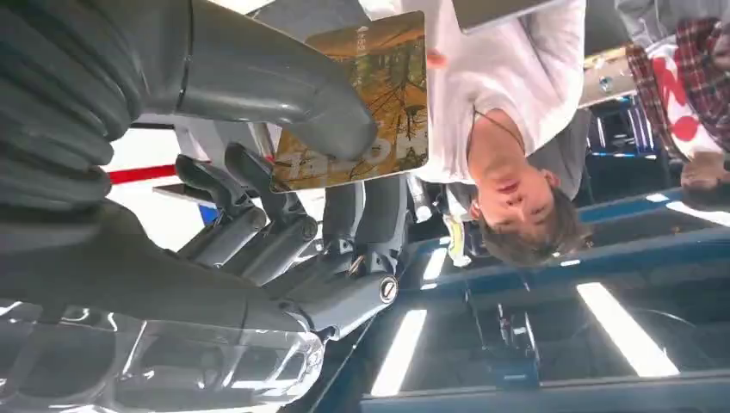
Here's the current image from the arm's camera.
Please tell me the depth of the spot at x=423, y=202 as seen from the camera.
Approximately 2.07 meters.
